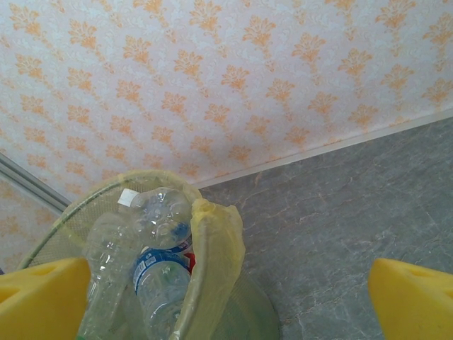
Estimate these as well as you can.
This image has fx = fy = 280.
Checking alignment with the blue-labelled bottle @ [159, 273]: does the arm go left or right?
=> left
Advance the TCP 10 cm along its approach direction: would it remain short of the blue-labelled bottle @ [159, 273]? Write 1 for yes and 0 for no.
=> 1
